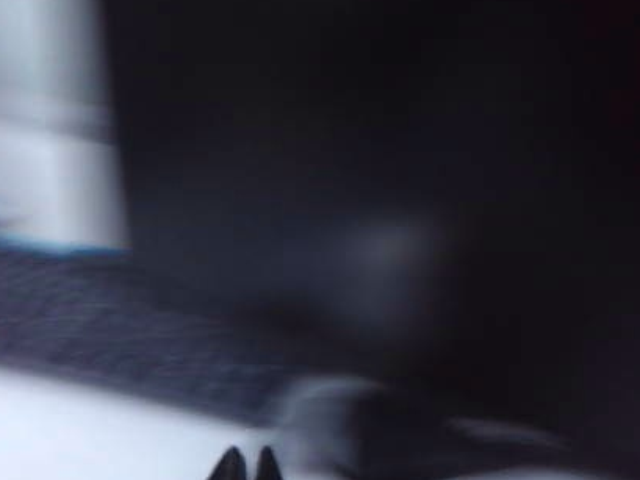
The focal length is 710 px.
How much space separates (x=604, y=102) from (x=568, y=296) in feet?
0.276

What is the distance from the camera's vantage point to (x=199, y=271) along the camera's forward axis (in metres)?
0.409

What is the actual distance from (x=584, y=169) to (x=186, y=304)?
0.820 feet

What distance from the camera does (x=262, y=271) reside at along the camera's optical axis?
0.381m

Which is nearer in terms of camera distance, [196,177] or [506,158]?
[506,158]

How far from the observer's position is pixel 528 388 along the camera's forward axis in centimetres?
32.7

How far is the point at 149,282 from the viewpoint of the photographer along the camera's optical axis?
438mm

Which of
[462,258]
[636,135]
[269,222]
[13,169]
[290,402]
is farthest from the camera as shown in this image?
[13,169]

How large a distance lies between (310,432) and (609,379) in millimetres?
207

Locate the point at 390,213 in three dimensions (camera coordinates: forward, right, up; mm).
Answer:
(320, 32, 12)

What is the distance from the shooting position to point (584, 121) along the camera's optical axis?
25.7cm

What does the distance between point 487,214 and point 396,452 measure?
18.0 cm

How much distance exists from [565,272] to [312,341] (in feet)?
0.482

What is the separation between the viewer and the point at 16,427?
1.568 feet

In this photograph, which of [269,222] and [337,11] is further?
[269,222]

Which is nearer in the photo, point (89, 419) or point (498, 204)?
point (498, 204)

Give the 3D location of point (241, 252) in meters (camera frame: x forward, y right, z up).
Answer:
(0.383, -0.042, -0.007)

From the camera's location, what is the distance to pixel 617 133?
25.4 centimetres

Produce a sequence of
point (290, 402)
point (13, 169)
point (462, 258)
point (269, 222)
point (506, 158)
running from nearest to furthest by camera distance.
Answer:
point (506, 158)
point (462, 258)
point (269, 222)
point (290, 402)
point (13, 169)

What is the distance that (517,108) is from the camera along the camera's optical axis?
0.267 m

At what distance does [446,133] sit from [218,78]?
116 millimetres

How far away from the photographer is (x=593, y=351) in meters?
0.301

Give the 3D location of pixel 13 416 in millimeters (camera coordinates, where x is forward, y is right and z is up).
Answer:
(486, -205, -117)
